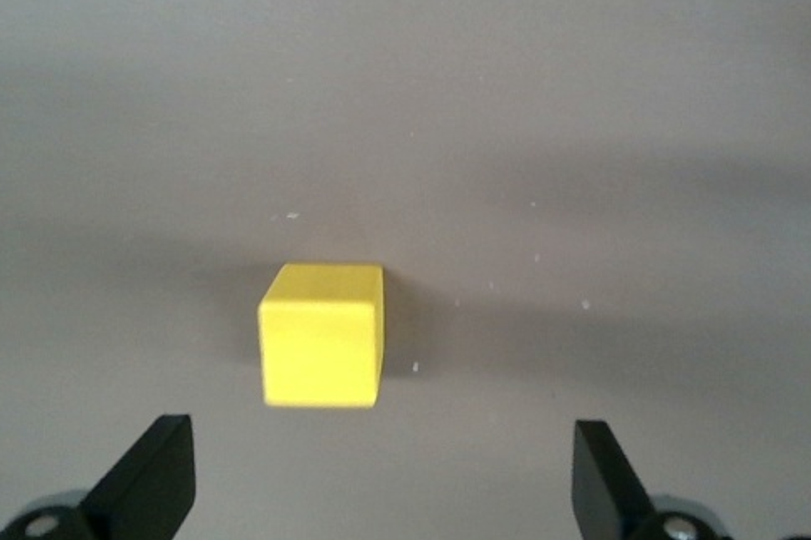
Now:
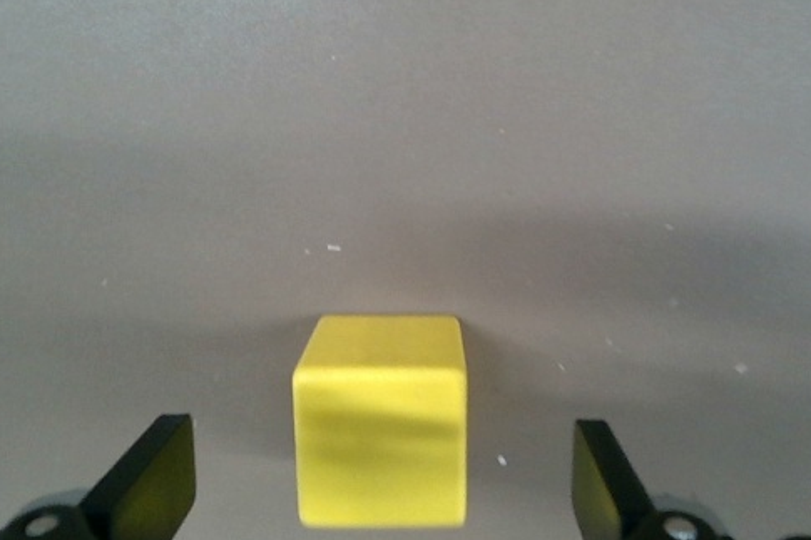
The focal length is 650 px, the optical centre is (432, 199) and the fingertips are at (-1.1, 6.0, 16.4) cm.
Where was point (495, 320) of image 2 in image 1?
[409, 268]
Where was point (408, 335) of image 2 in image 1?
[345, 278]
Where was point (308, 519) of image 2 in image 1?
[270, 400]
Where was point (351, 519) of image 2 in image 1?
[299, 400]
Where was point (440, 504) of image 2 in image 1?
[359, 391]
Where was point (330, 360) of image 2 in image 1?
[287, 294]
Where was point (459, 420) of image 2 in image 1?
[370, 337]
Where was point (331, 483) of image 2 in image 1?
[285, 377]
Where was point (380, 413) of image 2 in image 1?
[319, 332]
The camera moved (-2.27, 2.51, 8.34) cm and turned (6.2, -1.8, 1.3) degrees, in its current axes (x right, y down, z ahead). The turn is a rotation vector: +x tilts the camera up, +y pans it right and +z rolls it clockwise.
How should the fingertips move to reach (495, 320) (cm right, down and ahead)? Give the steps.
In image 1: (409, 268)
Lens distortion: small
With the camera's turn undone = (409, 268) rotated by (-6.2, 1.8, -1.3) degrees = (432, 340)
Shift in x = 432 - 495 = -63 px
Pixels from centre = 432 - 432 = 0 px
Depth = (focal length × move right - pixels from centre × move ahead) / shift = (650 × (-2.27) - 0 × 8.34) / (-63) = (-1475.5 - 0) / (-63) = -1475.5 / (-63) = 23.4 cm
Right of the camera = (x - centre x) × depth / focal length = (495 - 432) × 23.4 / 650 = 2.3 cm
Down from the camera = (y - centre y) × depth / focal length = (320 - 199) × 23.4 / 650 = 4.4 cm
Offset = (right, down, depth) - fingertips = (2.3, 4.4, 23.4) - (-1.1, 6.0, 16.4) = (3.4, -1.6, 7.0) cm
Between the fingers? no
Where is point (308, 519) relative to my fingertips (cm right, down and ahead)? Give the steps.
In image 1: (270, 400)
Lens distortion: small
With the camera's turn undone = (270, 400) rotated by (-6.2, 1.8, -1.3) degrees = (291, 482)
Shift in y = 482 - 519 = -37 px
Pixels from centre = 482 - 199 = 283 px
Depth = (focal length × move down - pixels from centre × move ahead) / shift = (650 × 2.51 - 283 × 8.34) / (-37) = (1631.5 - 2360.22) / (-37) = -728.72 / (-37) = 19.7 cm
Right of the camera = (x - centre x) × depth / focal length = (308 - 432) × 19.7 / 650 = -3.8 cm
Down from the camera = (y - centre y) × depth / focal length = (519 - 199) × 19.7 / 650 = 9.7 cm
Offset = (right, down, depth) - fingertips = (-3.8, 9.7, 19.7) - (-1.1, 6.0, 16.4) = (-2.7, 3.7, 3.3) cm
Between the fingers? no
